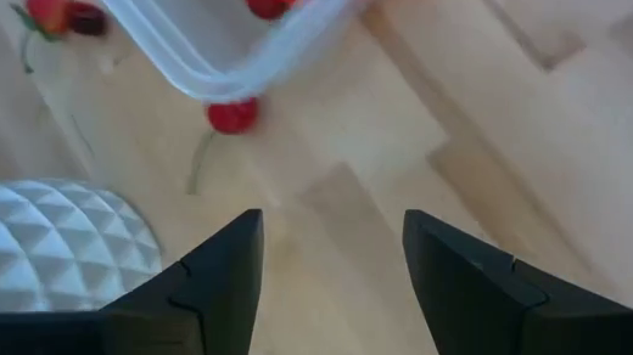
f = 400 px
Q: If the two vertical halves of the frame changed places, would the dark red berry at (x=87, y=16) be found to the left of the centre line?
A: No.
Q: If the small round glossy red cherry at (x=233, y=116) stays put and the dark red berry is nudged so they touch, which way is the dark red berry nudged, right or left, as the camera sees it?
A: Right.
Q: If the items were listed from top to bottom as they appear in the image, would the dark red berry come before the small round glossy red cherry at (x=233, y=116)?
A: Yes.
